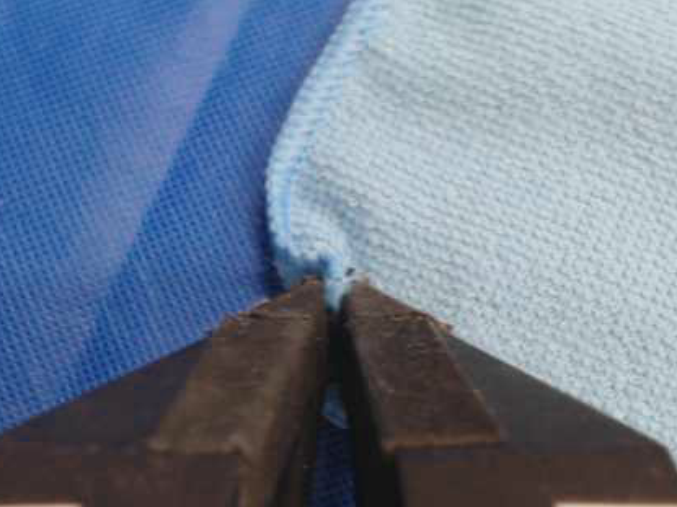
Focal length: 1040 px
Compute the depth of the point at <77, 354> in camera coordinates. -> 130 mm
Camera-to-point at <343, 269> range? -> 149 mm
Depth-wise, which is further back, the point at <307, 72> or the point at <596, 351>? -> The point at <307, 72>
For this image, determine the depth of the point at <79, 8>. -> 164 mm
Compute the norm of the vector from the point at <596, 351> to the point at <12, 233>. -> 87 mm
What's the z-distance of the point at <12, 233> from the camera? -> 156 mm
Could you estimate how far the point at <201, 52> is from the camera? -> 162 mm
